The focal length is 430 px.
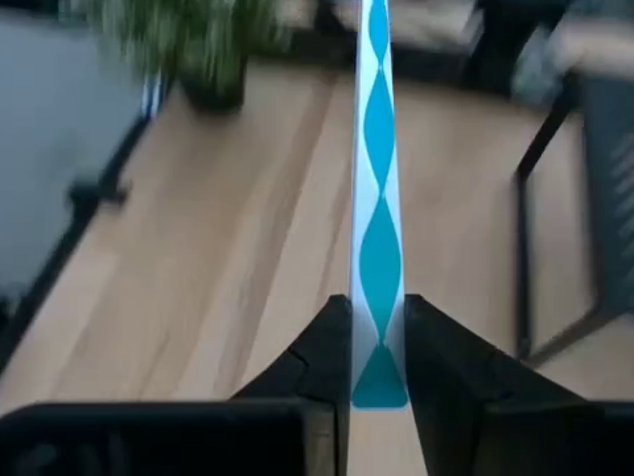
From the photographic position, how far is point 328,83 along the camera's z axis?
513 millimetres

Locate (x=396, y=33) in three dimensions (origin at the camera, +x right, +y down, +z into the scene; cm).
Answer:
(10.1, -25.7, 53.2)

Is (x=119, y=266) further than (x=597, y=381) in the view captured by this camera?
Yes

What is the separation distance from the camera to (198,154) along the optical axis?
1.493 feet

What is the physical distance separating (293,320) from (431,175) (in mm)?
210

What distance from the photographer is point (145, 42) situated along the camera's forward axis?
33.6cm

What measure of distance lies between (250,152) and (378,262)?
1.243ft

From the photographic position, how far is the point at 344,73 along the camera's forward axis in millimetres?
522

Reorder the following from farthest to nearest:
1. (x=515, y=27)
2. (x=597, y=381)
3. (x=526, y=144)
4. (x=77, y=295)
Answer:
1. (x=526, y=144)
2. (x=515, y=27)
3. (x=77, y=295)
4. (x=597, y=381)

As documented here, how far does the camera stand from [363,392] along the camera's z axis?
91 millimetres

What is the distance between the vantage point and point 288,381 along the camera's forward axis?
2.49 inches

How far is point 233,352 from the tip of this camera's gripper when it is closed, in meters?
0.263

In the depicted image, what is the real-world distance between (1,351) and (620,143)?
48.8 cm

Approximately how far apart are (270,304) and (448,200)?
20.5 centimetres

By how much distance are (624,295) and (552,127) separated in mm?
218

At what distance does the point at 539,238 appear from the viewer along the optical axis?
0.402 m

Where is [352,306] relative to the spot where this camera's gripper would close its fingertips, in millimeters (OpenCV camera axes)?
(-6, -4, -12)

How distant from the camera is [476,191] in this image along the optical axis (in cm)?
43.1

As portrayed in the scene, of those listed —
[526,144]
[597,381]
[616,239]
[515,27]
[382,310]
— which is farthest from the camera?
[526,144]

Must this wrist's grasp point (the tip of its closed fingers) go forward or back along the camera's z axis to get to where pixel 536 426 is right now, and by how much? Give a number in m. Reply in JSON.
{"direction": "back", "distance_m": 0.065}

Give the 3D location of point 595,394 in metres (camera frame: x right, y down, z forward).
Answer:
(0.222, 0.125, 0.328)

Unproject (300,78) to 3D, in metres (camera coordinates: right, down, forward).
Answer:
(-0.019, -0.193, 0.517)

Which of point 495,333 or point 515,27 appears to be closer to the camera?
point 495,333

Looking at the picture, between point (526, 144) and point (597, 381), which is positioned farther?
point (526, 144)

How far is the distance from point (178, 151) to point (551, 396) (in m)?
0.453

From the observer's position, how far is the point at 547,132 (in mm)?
396

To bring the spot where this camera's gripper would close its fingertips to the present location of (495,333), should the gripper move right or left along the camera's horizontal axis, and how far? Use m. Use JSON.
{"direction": "right", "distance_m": 0.138}
